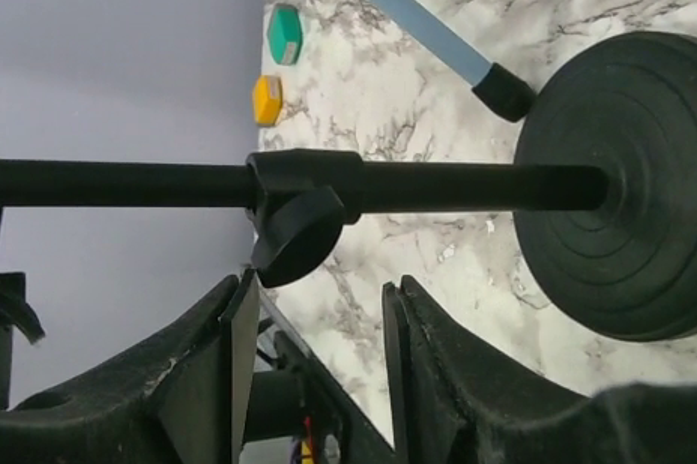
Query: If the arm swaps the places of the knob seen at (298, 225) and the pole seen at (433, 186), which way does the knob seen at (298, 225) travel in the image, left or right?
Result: Right
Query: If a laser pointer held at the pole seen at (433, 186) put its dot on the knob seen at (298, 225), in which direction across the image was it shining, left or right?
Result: Left
